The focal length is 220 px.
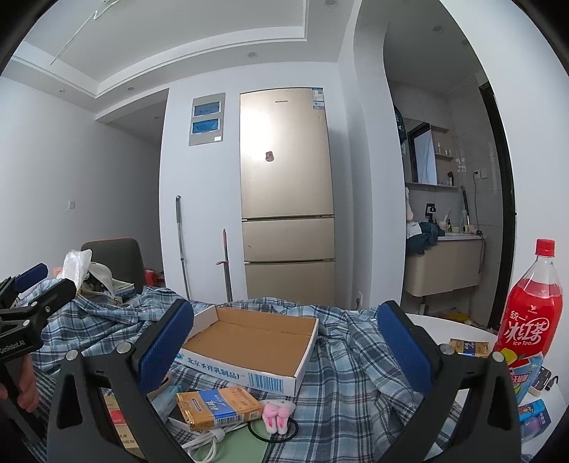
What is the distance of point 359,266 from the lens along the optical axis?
155.5 centimetres

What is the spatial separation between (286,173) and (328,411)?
1143mm

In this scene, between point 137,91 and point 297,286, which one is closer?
point 297,286

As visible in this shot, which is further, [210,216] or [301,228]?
[210,216]

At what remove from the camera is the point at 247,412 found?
0.176 m

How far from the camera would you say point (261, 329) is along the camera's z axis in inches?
17.20

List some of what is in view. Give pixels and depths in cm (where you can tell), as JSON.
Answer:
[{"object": "red iced-tea bottle", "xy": [531, 306]}, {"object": "blue-and-gold packet", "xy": [218, 404], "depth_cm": 17.9}, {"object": "shallow cardboard box", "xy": [252, 342], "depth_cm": 38.5}, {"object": "round white tabletop", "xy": [448, 326], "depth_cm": 35.3}, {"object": "small pink plush toy", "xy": [278, 415], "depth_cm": 18.5}]

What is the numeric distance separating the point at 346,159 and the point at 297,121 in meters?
0.660

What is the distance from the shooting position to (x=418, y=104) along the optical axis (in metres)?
1.536

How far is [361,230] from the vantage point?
149.6cm

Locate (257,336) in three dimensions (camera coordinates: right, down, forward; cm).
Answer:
(-5.3, 19.9, 40.7)

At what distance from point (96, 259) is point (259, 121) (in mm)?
1154

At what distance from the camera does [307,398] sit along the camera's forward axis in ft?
0.767

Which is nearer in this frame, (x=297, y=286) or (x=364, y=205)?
(x=297, y=286)

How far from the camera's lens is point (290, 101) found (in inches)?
44.98

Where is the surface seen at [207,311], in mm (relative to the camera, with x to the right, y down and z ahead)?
(-168, 163, 442)

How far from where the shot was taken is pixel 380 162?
122.5 cm

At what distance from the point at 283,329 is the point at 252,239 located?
855 mm
